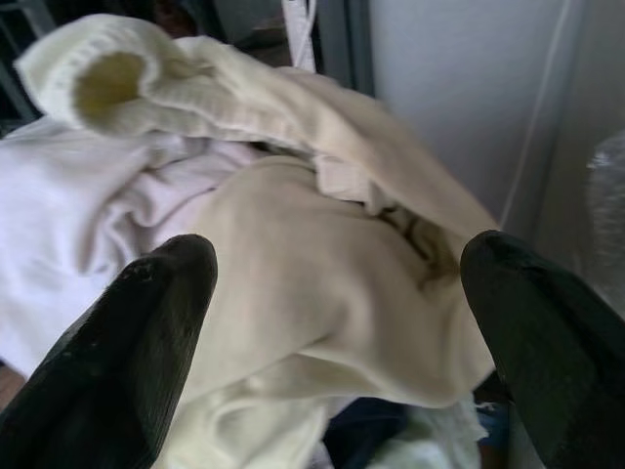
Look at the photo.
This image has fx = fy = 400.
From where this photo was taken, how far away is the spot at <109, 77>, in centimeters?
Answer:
14.9 cm
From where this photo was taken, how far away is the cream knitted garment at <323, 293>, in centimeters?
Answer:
15.5 cm
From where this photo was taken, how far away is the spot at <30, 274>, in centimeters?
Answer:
18.6 cm
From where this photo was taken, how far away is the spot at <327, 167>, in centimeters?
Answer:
17.3 cm
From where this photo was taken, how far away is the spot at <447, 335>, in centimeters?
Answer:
16.9 cm
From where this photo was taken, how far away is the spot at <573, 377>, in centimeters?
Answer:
6.2 cm
